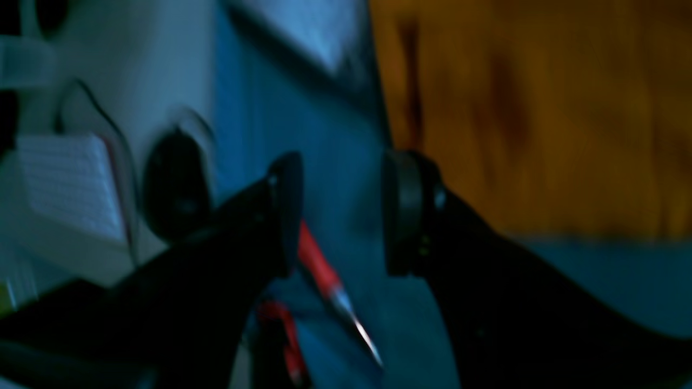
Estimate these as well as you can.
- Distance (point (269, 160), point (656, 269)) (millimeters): 214
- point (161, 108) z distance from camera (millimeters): 272
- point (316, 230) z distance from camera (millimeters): 201
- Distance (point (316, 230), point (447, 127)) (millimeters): 106
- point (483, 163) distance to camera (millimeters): 143
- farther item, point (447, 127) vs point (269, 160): point (269, 160)
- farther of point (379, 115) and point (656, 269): point (379, 115)
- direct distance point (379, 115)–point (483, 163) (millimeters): 62
